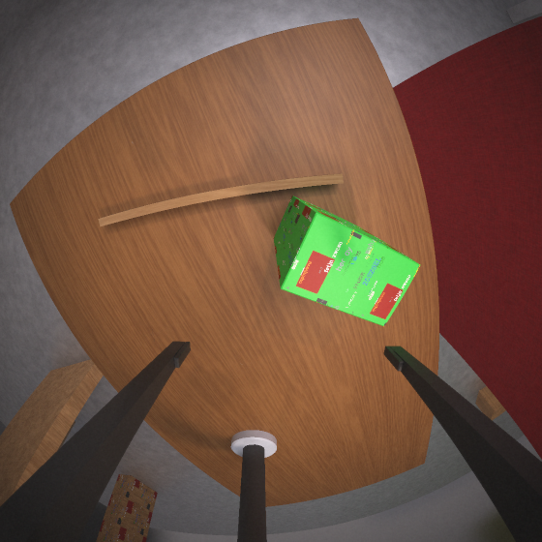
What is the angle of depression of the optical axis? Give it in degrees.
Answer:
Around 69 degrees.
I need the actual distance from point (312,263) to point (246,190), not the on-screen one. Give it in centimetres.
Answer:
Around 13.1 centimetres.
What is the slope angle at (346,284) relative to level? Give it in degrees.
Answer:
Around 0 degrees.
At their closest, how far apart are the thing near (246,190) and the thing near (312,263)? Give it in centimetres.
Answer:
Around 0.9 centimetres.
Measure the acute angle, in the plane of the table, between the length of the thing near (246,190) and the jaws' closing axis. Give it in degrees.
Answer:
Around 10 degrees.
